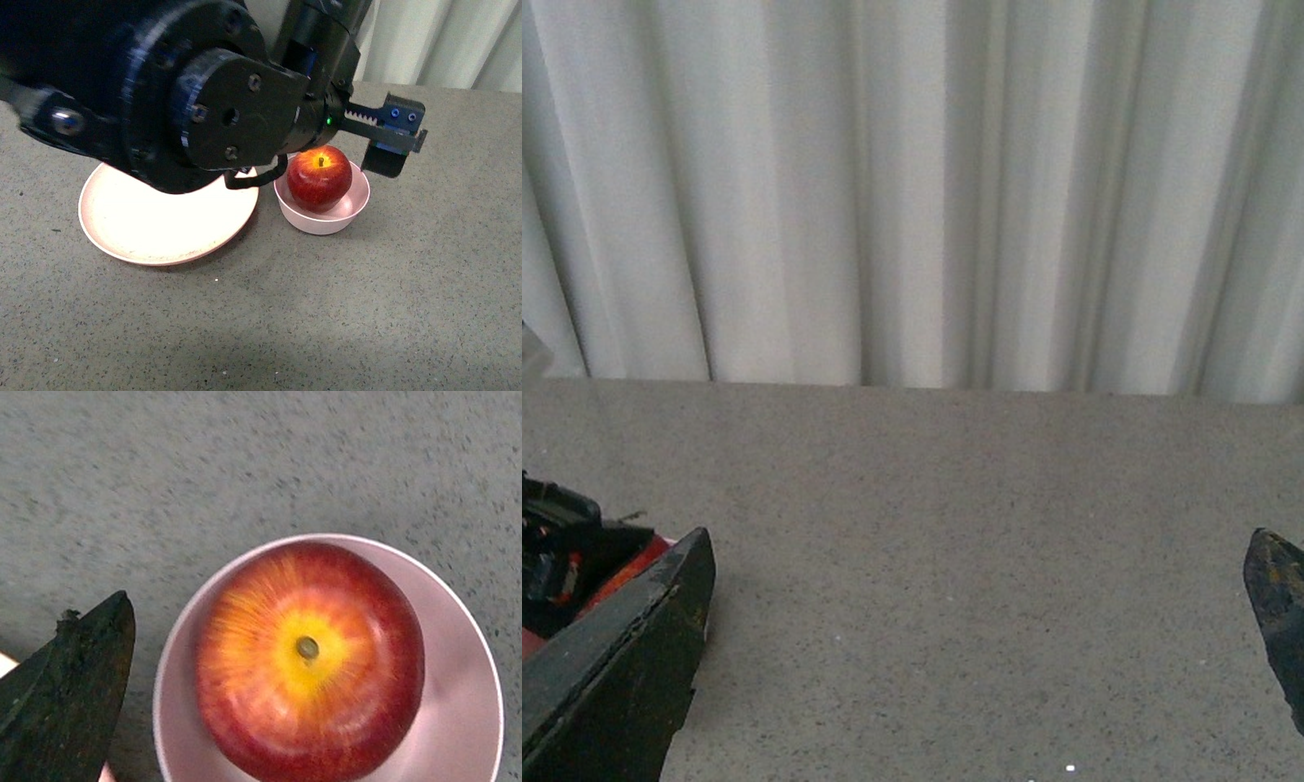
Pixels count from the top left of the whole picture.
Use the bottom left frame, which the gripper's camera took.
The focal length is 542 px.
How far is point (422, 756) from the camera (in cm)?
20.3
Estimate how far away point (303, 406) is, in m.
0.297
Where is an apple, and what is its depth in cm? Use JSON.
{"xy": [311, 662], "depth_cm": 16.1}
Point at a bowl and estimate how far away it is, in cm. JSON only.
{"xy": [466, 719], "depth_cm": 19.3}
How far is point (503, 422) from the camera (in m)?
0.298
